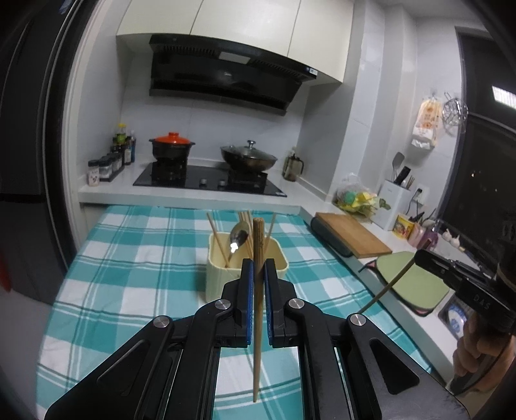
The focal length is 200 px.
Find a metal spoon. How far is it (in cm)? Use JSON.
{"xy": [239, 234], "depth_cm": 44.6}
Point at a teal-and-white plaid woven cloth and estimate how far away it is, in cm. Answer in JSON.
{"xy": [138, 267], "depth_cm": 43.1}
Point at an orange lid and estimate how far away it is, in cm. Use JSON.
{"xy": [173, 137], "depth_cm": 87.5}
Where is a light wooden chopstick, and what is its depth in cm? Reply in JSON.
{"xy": [226, 263], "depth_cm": 43.7}
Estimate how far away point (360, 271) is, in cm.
56.1
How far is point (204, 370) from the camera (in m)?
0.048
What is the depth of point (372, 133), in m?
0.950
